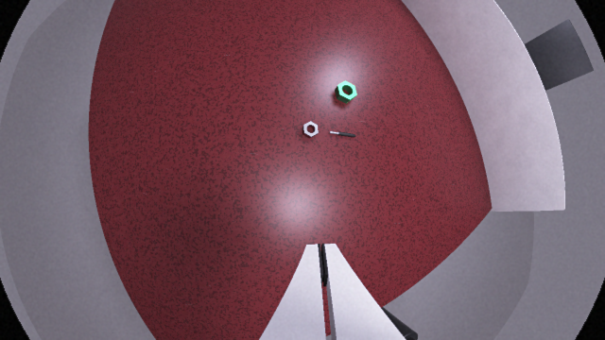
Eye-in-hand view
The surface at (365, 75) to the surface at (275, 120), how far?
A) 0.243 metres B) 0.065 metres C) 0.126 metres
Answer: A
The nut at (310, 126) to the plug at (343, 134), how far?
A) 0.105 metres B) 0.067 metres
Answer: B
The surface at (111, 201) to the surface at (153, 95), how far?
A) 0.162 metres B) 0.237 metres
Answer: B
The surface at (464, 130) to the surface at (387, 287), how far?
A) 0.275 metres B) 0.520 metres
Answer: B
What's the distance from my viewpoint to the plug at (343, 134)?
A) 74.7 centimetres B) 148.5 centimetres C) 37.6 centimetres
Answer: C
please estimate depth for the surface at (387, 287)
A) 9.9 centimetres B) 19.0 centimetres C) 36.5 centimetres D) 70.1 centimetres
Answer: C
